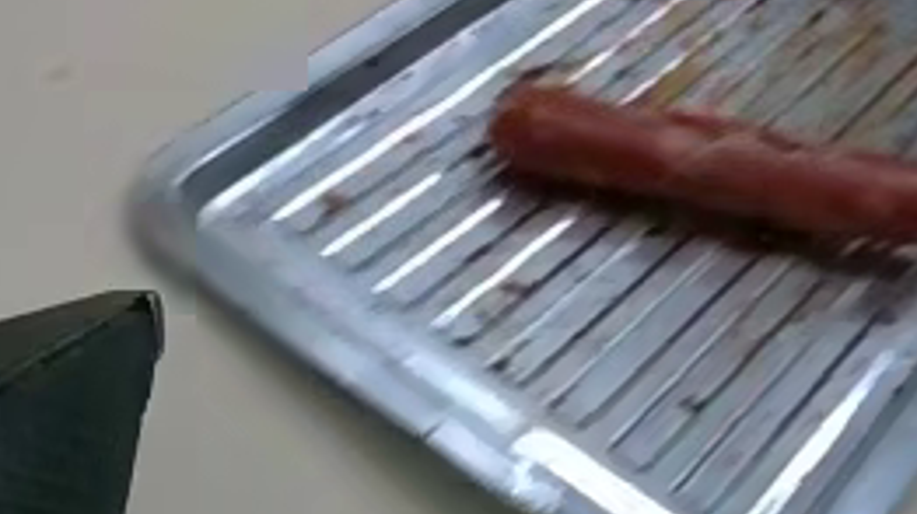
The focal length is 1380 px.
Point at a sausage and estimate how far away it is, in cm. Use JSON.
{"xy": [684, 155], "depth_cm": 27.0}
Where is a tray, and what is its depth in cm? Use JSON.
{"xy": [708, 400], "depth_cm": 23.9}
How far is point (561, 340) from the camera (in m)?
0.24
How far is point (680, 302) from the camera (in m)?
0.26
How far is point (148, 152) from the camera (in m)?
0.26
